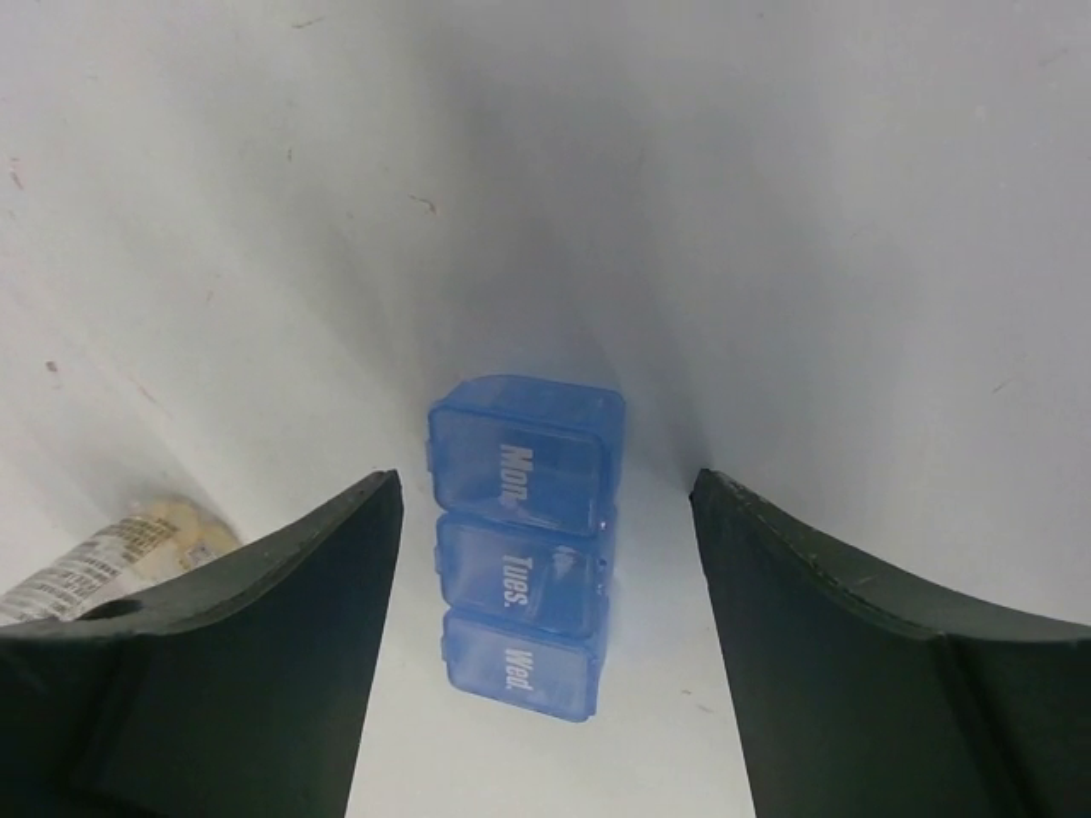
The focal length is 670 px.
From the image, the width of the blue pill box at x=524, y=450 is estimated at 40 mm.
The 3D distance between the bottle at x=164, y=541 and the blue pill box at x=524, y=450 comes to 131 mm.
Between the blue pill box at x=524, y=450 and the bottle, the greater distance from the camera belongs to the bottle.
